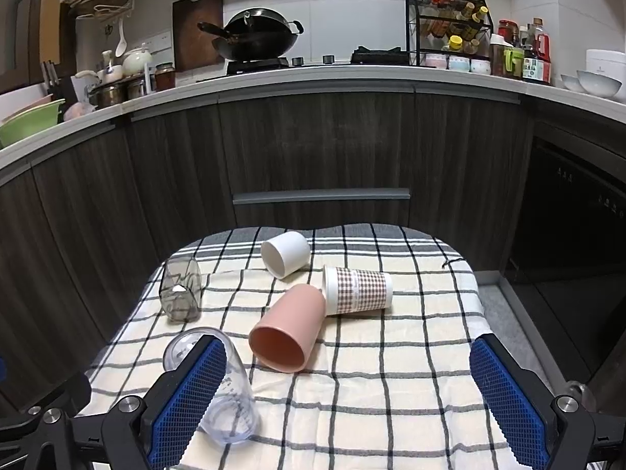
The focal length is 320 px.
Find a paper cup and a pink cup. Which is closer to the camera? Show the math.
Paper cup: pixel (347, 289), depth: about 41.3 cm
Pink cup: pixel (290, 322), depth: about 34.1 cm
Comparison: 34.1 < 41.3
Closer to the camera: pink cup
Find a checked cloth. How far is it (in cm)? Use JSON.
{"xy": [378, 456], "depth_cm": 26.3}
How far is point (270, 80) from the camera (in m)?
0.777
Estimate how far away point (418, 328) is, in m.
0.418
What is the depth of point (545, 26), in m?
0.736
